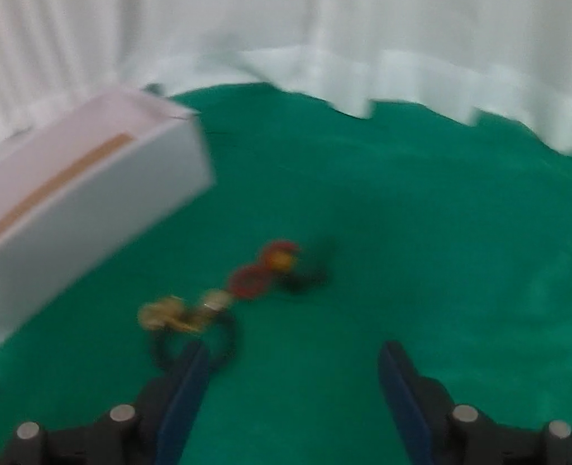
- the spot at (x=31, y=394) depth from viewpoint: 23.9 cm
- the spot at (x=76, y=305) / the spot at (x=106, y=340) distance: 6.9 cm
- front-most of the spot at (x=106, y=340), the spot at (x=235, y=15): the spot at (x=106, y=340)
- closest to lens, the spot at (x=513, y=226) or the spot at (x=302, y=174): the spot at (x=513, y=226)
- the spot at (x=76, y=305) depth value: 31.2 cm
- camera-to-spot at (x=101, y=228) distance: 33.5 cm
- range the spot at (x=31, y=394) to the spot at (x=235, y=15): 62.6 cm
